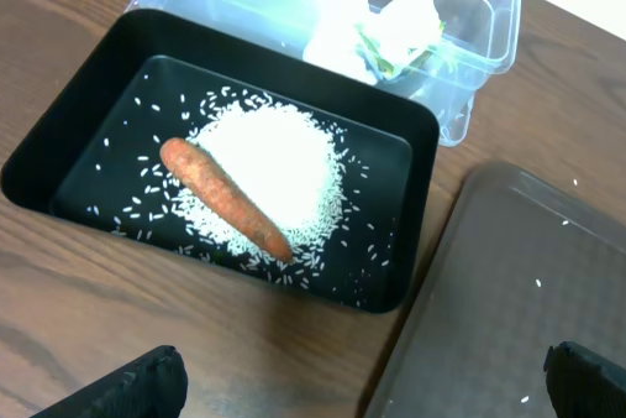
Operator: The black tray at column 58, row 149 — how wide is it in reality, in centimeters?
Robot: My estimate is 18cm.
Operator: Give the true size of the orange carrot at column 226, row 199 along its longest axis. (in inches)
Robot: close to 5in
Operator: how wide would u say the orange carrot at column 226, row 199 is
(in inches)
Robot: Roughly 1in.
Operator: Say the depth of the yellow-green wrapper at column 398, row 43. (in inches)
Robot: The yellow-green wrapper at column 398, row 43 sits about 13in away.
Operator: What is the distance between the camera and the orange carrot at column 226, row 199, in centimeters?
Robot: Depth: 29cm.
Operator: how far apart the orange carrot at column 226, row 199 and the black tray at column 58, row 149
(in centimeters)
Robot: Around 12cm.
